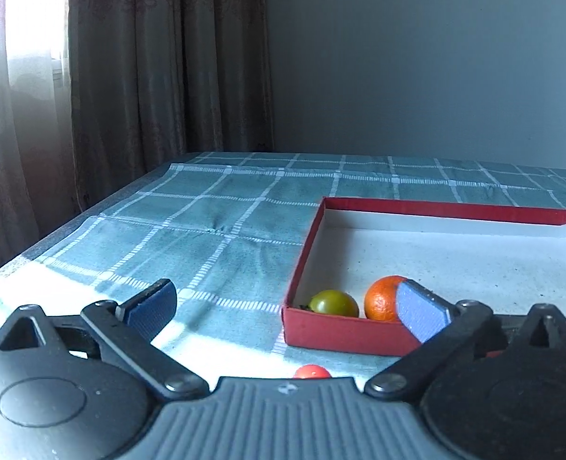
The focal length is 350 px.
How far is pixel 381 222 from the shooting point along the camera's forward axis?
0.367m

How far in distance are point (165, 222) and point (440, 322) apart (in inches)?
14.14

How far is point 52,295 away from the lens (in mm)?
270

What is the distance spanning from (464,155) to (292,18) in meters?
0.826

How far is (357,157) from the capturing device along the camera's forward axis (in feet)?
2.116

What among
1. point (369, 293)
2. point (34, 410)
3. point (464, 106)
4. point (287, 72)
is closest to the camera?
point (34, 410)

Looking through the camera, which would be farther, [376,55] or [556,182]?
[376,55]

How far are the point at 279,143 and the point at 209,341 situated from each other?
4.105 ft

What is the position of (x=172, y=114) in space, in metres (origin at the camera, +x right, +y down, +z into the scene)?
(-0.297, -0.302, 0.861)

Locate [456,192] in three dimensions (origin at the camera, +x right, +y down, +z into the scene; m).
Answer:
(0.259, -0.052, 0.472)

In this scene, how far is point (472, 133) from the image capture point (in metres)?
1.067

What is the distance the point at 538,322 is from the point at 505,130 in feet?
3.989

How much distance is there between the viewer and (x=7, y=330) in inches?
2.91

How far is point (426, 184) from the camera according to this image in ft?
1.647

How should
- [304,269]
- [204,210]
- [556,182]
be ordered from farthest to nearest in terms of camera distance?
[556,182] → [204,210] → [304,269]

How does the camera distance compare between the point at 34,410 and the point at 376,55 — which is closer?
the point at 34,410

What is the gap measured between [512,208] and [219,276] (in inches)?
12.70

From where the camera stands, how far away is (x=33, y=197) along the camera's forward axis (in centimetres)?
64.4

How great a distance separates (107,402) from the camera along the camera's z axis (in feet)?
0.178

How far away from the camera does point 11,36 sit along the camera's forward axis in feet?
1.611

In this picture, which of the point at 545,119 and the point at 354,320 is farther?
the point at 545,119

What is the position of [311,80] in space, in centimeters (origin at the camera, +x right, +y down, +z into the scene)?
(10.8, -56.6, 124.0)

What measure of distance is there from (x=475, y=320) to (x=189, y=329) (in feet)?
0.674
